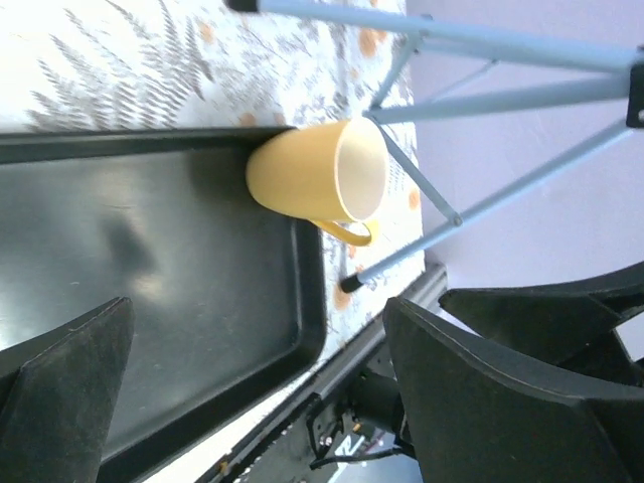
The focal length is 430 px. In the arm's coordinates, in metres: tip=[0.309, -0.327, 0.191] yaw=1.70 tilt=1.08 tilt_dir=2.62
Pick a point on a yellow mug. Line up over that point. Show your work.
Yellow mug: at (317, 171)
Spot straight below the gripper: (48, 258)
Gap right in the image ≈ 0.158 m
Gap up in the image ≈ 0.057 m
Image right, in the arm's axes = (cos(yaw), sin(yaw)) = (cos(1.70), sin(1.70)) = (-0.129, 0.992)
Image up, in the arm's axes = (-sin(yaw), cos(yaw)) = (-0.992, -0.129)
Move = gap right × image right + gap up × image up = 0.158 × (-0.129, 0.992) + 0.057 × (-0.992, -0.129) = (-0.077, 0.149) m
Target = tip + move = (0.309, -0.327) + (-0.077, 0.149) = (0.232, -0.178) m
Distance to move = √((-0.077)² + 0.149²) = 0.168 m
Lined up before moving (within 0.02 m)? 0.168 ≥ 0.02, so no
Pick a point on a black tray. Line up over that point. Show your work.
Black tray: at (12, 228)
Spot straight below the gripper: (48, 258)
Gap right in the image ≈ -0.020 m
Gap up in the image ≈ 0.020 m
Image right, in the arm's axes = (cos(yaw), sin(yaw)) = (cos(1.70), sin(1.70)) = (-0.129, 0.992)
Image up, in the arm's axes = (-sin(yaw), cos(yaw)) = (-0.992, -0.129)
Move = gap right × image right + gap up × image up = -0.020 × (-0.129, 0.992) + 0.020 × (-0.992, -0.129) = (-0.017, -0.022) m
Target = tip + move = (0.309, -0.327) + (-0.017, -0.022) = (0.292, -0.349) m
Distance to move = √((-0.017)² + (-0.022)²) = 0.028 m
Lined up before moving (within 0.02 m)? 0.028 ≥ 0.02, so no
